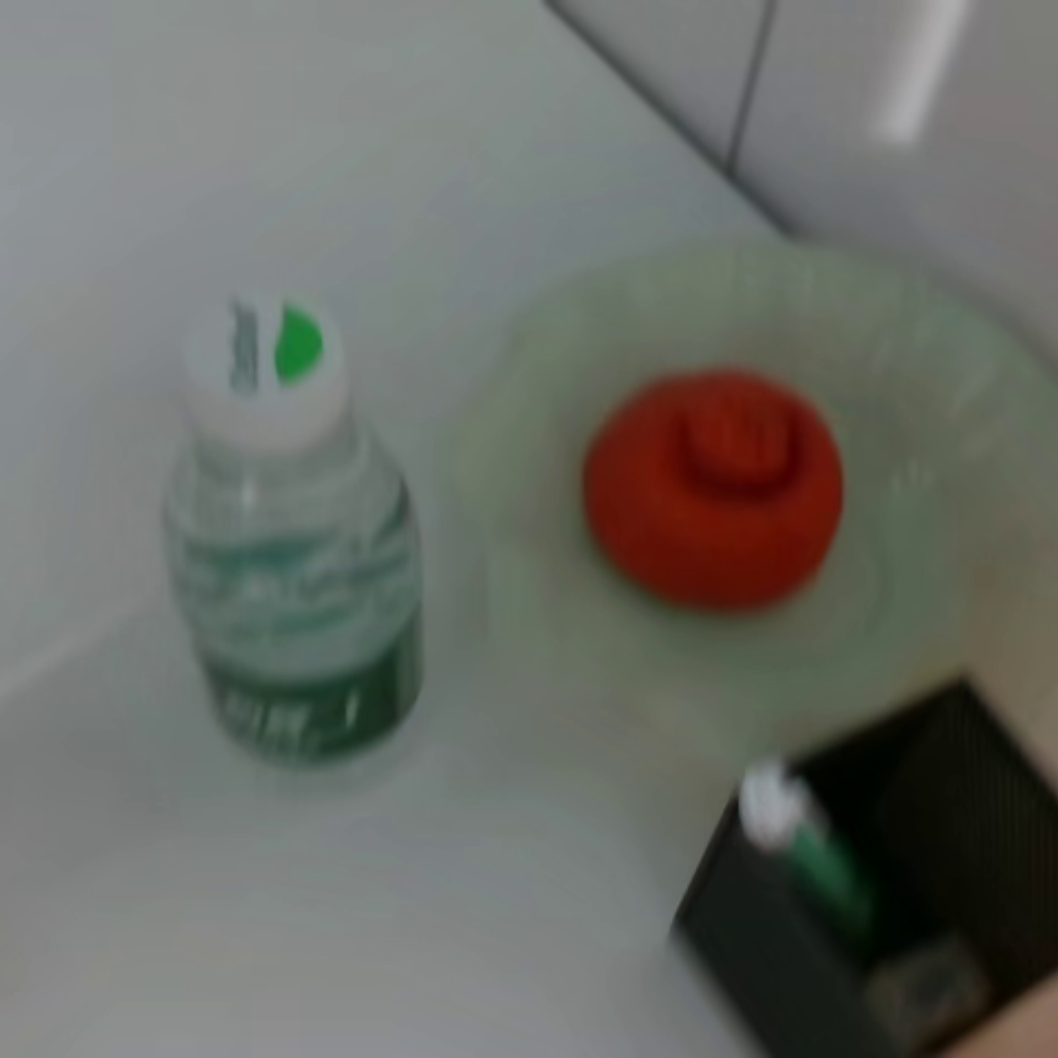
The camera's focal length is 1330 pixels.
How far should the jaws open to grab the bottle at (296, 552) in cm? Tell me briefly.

Approximately 5.6 cm.

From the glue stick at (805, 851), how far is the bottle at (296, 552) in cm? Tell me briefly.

Around 13.6 cm, point to point.

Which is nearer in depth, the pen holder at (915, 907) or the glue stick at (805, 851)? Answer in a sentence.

It's the glue stick.

